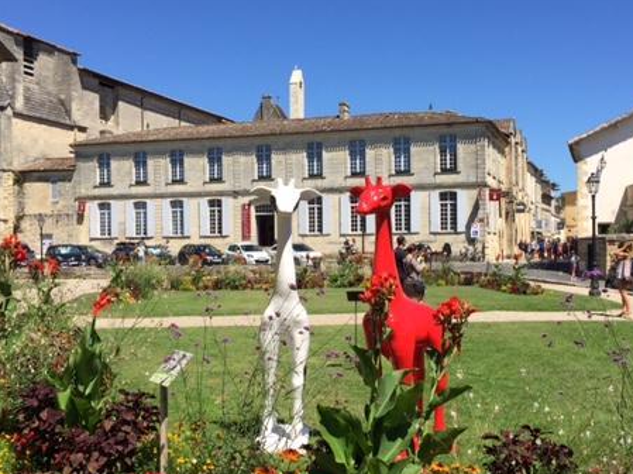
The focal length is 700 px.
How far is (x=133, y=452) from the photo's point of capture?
4.38 metres

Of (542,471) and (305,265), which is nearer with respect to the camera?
(542,471)

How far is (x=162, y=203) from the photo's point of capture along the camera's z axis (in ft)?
139

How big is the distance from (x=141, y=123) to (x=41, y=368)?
50935mm

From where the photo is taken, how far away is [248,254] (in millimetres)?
35642

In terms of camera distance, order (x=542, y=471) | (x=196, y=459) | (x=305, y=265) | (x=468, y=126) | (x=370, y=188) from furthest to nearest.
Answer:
1. (x=468, y=126)
2. (x=305, y=265)
3. (x=370, y=188)
4. (x=196, y=459)
5. (x=542, y=471)

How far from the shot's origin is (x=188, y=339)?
10.8 meters

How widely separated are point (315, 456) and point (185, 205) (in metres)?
39.6

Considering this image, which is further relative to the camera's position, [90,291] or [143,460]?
[90,291]

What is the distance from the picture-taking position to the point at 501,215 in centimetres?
4164

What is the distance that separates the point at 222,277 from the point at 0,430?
16.6 meters

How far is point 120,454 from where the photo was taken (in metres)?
4.33

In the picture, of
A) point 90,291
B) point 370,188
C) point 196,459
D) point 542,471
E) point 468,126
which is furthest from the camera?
point 468,126

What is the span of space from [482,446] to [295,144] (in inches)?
1439

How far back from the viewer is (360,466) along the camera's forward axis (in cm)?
345

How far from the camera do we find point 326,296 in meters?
18.5

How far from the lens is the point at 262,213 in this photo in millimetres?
41436

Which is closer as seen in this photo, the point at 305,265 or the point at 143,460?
the point at 143,460

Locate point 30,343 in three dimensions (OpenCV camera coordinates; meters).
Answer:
(-2.39, 0.89, 5.90)

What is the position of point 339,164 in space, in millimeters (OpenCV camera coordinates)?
(1302, -4163, 39982)

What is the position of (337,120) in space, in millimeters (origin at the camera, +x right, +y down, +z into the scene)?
(1246, -6797, 40787)

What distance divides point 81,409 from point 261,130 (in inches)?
1454

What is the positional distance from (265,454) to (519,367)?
16.7 ft
